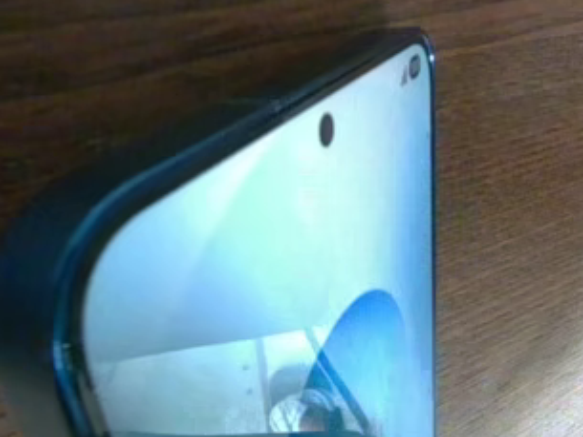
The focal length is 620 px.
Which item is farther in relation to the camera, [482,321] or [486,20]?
[482,321]

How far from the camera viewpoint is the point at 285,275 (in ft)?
0.243

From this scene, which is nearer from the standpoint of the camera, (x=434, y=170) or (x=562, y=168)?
(x=434, y=170)

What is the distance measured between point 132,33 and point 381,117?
34 millimetres

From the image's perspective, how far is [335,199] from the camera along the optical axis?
8.0 centimetres

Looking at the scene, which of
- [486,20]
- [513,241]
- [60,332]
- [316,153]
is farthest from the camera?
[513,241]

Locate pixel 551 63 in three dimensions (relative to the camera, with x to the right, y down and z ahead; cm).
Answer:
(5.0, -2.9, 11.9)

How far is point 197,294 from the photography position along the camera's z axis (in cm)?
6.4

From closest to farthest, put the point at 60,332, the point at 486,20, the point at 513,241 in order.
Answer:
the point at 60,332
the point at 486,20
the point at 513,241

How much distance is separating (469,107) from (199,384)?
72 mm

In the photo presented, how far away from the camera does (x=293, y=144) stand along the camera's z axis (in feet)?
0.237

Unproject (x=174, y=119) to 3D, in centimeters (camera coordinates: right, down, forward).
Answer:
(-1.6, -1.3, 8.5)

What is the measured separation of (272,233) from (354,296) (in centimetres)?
2.1

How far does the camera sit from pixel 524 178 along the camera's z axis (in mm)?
125

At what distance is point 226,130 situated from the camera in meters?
0.072

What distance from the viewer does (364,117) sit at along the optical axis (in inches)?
3.25

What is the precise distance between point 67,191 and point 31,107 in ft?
0.043

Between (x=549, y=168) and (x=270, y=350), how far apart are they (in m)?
0.083

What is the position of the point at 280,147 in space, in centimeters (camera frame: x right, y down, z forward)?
(-0.1, -0.8, 7.1)

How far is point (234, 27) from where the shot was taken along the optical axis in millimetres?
85

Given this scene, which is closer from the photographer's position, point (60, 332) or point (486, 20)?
point (60, 332)

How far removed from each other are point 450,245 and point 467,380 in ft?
0.119

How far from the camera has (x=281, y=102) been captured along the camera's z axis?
76mm
